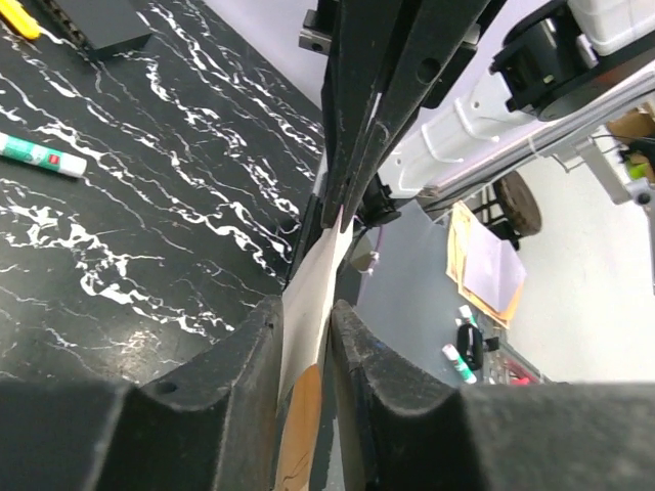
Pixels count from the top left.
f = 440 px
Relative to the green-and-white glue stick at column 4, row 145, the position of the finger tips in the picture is lower.
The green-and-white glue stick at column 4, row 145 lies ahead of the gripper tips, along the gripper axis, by 247 mm.
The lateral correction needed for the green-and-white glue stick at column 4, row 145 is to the left.
